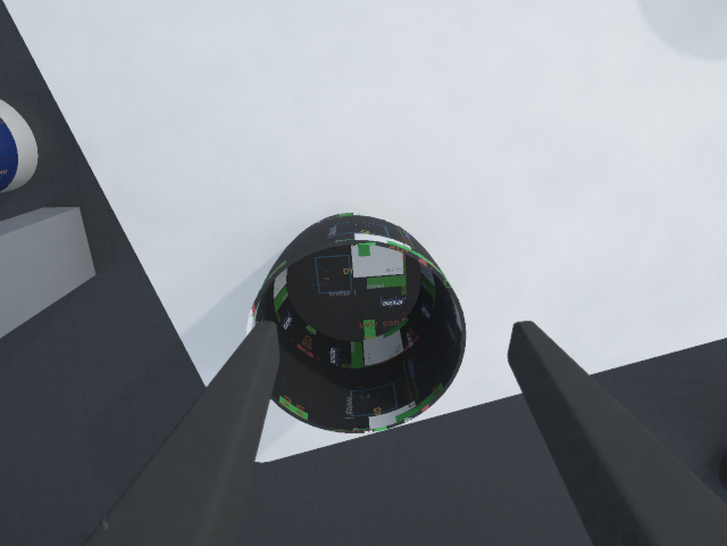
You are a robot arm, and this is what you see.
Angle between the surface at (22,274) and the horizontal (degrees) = 90
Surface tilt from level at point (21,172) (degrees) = 89
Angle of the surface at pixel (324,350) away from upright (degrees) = 9
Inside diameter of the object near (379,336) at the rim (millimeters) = 92
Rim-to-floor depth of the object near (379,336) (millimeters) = 74
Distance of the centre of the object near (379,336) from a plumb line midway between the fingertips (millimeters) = 37
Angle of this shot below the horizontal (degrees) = 69
